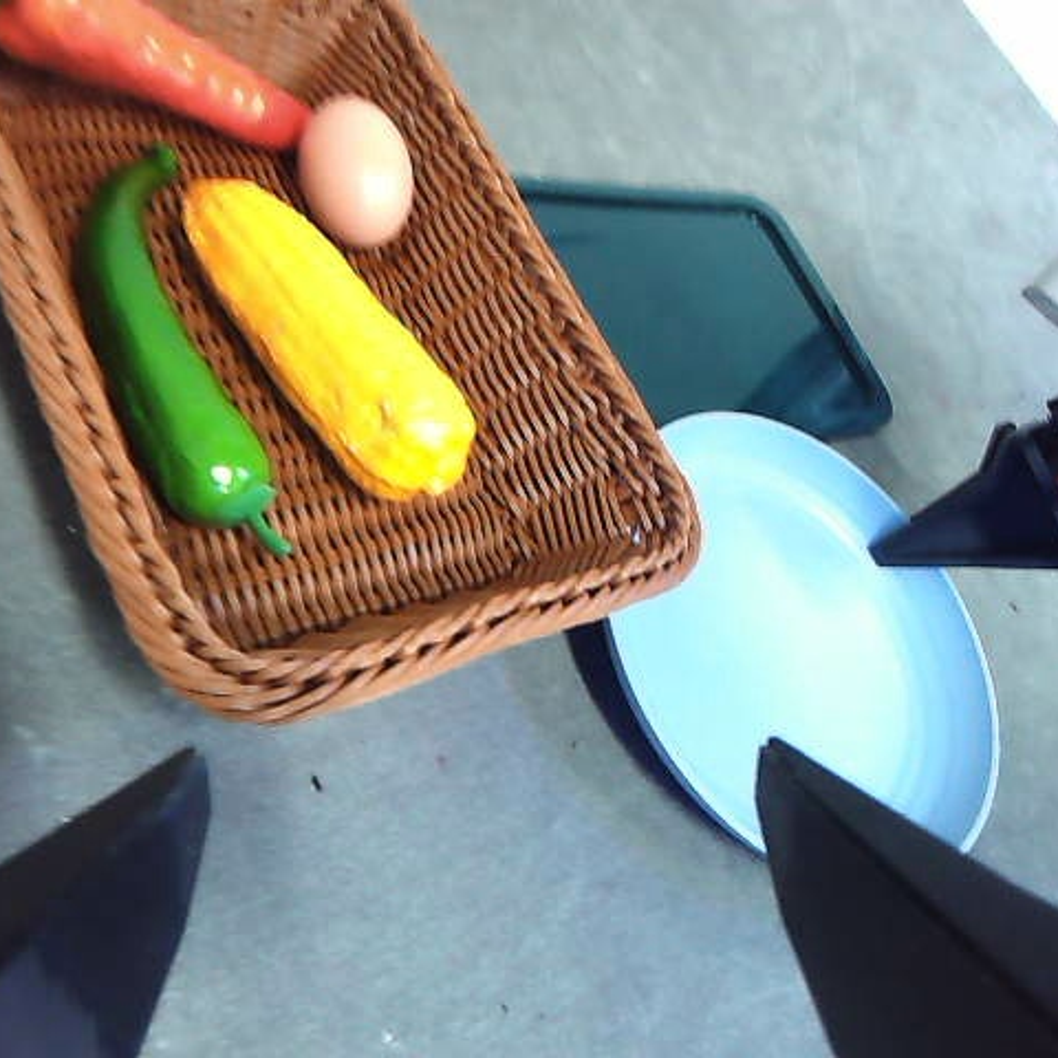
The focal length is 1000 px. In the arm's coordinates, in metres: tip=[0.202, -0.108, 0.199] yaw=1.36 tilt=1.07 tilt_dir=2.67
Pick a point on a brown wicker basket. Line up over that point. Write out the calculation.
Brown wicker basket: pixel (569, 519)
Where the gripper would land: (193, 1045)
Error right in the picture ~ 0.098 m
Error up in the picture ~ 0.172 m
Picture right, in the arm's axes = (cos(yaw), sin(yaw)) = (cos(1.36), sin(1.36)) = (0.209, 0.978)
Picture up, in the arm's axes = (-sin(yaw), cos(yaw)) = (-0.978, 0.209)
Move = error right * picture right + error up * picture up = 0.098 * (0.209, 0.978) + 0.172 * (-0.978, 0.209) = (-0.148, 0.132) m
Target = tip + move = (0.202, -0.108) + (-0.148, 0.132) = (0.054, 0.024) m
Length of the move = sqrt((-0.148)**2 + 0.132**2) = 0.198 m
Lined up already (within 0.02 m)? 0.198 >= 0.02, so no
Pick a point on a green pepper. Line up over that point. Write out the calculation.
Green pepper: pixel (201, 452)
Where the gripper would land: (193, 1045)
Error right in the picture ~ -0.033 m
Error up in the picture ~ 0.144 m
Picture right, in the arm's axes = (cos(yaw), sin(yaw)) = (cos(1.36), sin(1.36)) = (0.209, 0.978)
Picture up, in the arm's axes = (-sin(yaw), cos(yaw)) = (-0.978, 0.209)
Move = error right * picture right + error up * picture up = -0.033 * (0.209, 0.978) + 0.144 * (-0.978, 0.209) = (-0.148, -0.002) m
Target = tip + move = (0.202, -0.108) + (-0.148, -0.002) = (0.054, -0.110) m
Length of the move = sqrt((-0.148)**2 + (-0.002)**2) = 0.148 m
Lined up already (within 0.02 m)? 0.148 >= 0.02, so no
